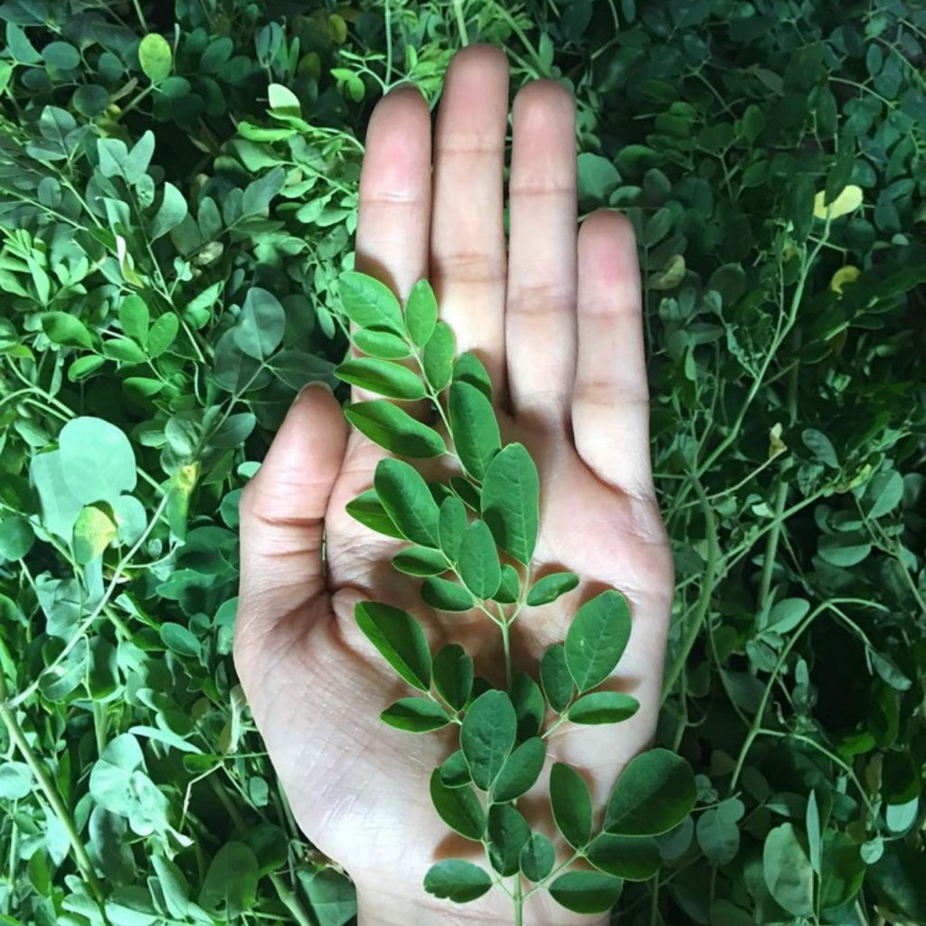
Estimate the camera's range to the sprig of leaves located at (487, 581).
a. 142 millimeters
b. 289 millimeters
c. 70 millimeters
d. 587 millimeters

b

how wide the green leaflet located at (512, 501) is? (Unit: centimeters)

1.2 centimeters

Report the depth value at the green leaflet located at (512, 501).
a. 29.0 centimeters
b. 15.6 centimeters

a

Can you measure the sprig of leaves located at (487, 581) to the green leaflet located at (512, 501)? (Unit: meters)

0.018 meters

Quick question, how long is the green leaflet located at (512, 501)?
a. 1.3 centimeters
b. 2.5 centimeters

b

